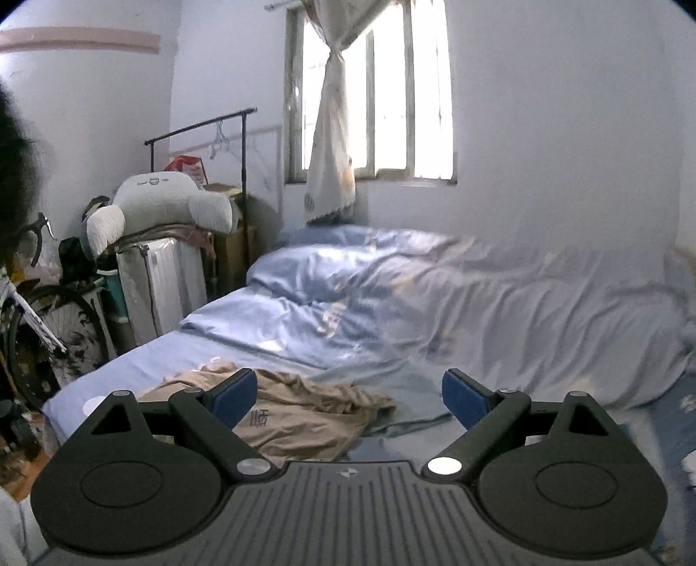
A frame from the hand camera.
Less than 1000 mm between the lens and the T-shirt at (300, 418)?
yep
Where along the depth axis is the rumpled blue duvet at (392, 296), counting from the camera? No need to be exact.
1094 mm
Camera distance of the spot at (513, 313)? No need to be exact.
926 mm
